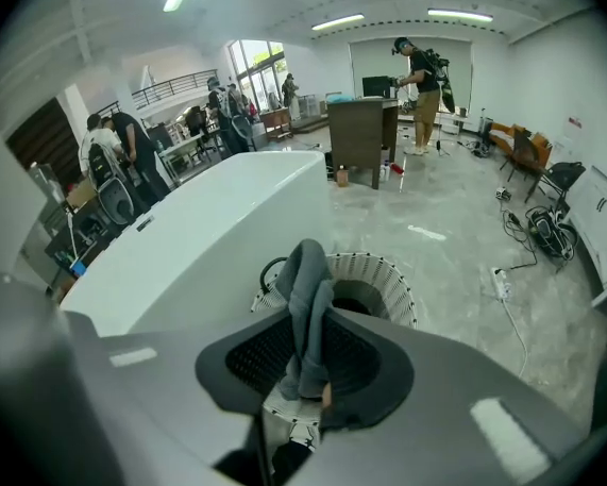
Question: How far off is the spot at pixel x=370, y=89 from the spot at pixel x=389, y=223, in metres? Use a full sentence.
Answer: Going straight from the spot at pixel x=389, y=223 to the spot at pixel x=370, y=89 covers 1.97 m.

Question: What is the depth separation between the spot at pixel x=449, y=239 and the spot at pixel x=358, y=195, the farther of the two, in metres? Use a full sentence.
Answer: In this image, the spot at pixel x=358, y=195 is behind the spot at pixel x=449, y=239 by roughly 0.51 m.

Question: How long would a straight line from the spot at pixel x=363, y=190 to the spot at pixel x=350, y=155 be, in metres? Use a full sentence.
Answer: distance from the spot at pixel x=363, y=190 to the spot at pixel x=350, y=155 is roughly 0.34 m

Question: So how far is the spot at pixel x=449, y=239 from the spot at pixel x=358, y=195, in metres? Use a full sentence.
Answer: Taking depth into account, the spot at pixel x=449, y=239 and the spot at pixel x=358, y=195 are 0.81 m apart.

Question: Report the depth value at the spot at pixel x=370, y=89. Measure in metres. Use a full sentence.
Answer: Measured from the camera, the spot at pixel x=370, y=89 is 1.50 m away.

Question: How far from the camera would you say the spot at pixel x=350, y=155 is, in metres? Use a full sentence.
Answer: The spot at pixel x=350, y=155 has a depth from the camera of 1.27 m.

